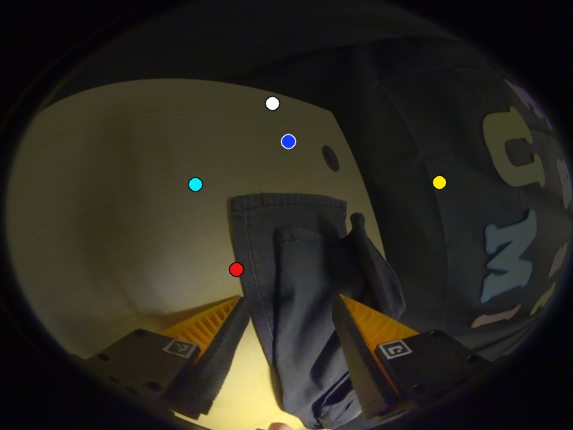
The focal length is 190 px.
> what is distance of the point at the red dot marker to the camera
That's 0.164 meters.
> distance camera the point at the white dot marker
Roughly 0.280 meters.
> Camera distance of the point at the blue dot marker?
The point at the blue dot marker sits about 0.281 meters away.
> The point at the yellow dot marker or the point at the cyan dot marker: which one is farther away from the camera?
The point at the yellow dot marker, by depth.
